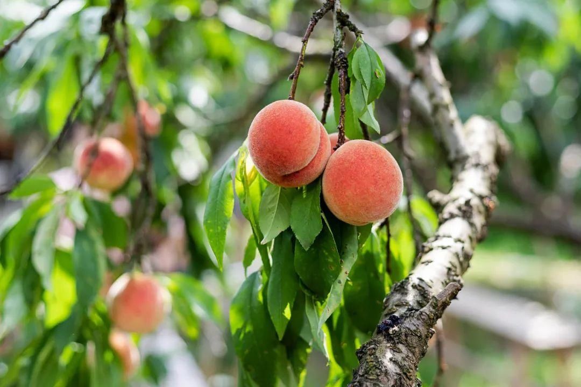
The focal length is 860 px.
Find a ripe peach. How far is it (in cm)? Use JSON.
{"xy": [362, 183], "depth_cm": 68.1}
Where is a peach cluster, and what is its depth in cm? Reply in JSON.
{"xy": [315, 155], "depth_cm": 68.9}
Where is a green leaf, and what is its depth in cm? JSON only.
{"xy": [250, 198], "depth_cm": 73.3}
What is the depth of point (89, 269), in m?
0.988
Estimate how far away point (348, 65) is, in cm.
68.5
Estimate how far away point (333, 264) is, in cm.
67.7
